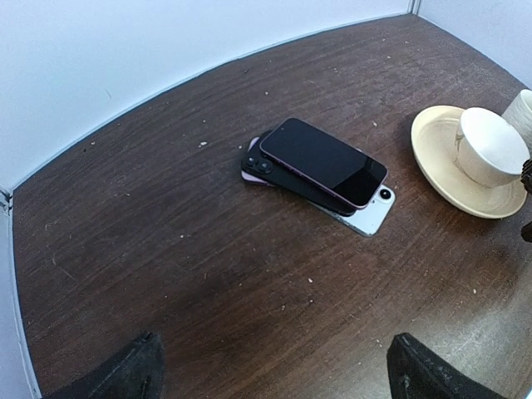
- With the camera looking straight north, which compass direction, east or west, leads from the white mug near [494, 153] toward the phone near [342, 170]?
[a] west
[b] east
- [a]
- Held up as a printed transparency and seen from its reverse side, which side of the white mug near [494, 153] would the phone near [342, 170] be on, left or right?
[a] right
[b] left
- [a]
